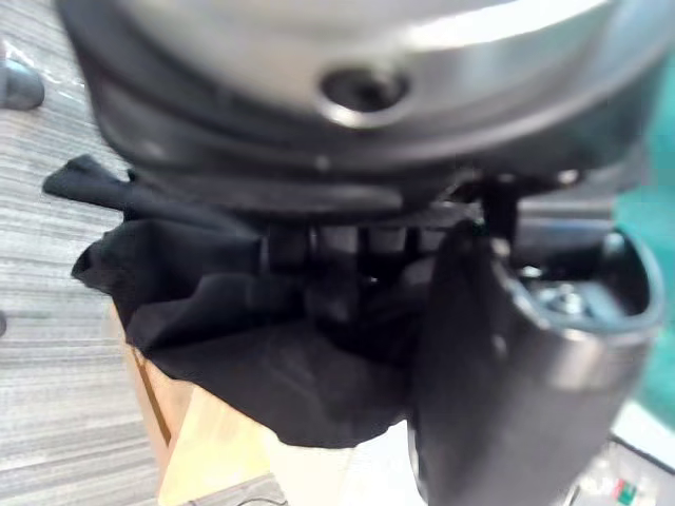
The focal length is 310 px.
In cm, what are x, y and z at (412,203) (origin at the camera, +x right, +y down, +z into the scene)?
(1.2, -1.3, 6.1)

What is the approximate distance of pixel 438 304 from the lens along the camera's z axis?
0.211 feet

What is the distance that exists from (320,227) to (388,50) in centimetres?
5.2

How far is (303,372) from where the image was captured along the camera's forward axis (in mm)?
81

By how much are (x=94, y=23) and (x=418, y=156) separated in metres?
0.045

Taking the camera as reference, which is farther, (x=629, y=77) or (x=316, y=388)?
(x=316, y=388)

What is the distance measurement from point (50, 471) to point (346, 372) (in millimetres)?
929

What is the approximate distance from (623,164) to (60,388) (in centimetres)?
88.1

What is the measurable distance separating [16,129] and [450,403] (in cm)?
75.8

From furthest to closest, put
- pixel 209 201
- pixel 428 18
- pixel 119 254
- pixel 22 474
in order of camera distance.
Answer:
pixel 22 474 > pixel 119 254 > pixel 209 201 > pixel 428 18

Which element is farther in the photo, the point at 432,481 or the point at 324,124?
the point at 432,481

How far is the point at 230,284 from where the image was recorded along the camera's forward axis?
0.095 m

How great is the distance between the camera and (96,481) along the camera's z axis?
0.698 metres

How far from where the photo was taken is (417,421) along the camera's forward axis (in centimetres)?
7.8

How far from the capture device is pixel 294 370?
0.082 m

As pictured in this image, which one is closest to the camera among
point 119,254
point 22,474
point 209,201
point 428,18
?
point 428,18

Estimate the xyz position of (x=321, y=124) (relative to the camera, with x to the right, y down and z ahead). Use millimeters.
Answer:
(-4, -20, 44)

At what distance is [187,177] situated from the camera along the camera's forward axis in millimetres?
53

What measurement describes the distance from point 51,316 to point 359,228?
76.7 centimetres

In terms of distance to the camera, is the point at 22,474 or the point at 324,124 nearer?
the point at 324,124

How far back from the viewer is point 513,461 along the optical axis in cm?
5.2

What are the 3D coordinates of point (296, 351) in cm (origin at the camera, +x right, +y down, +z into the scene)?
(-1.4, 2.1, 8.2)

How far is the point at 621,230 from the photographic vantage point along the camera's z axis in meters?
0.054
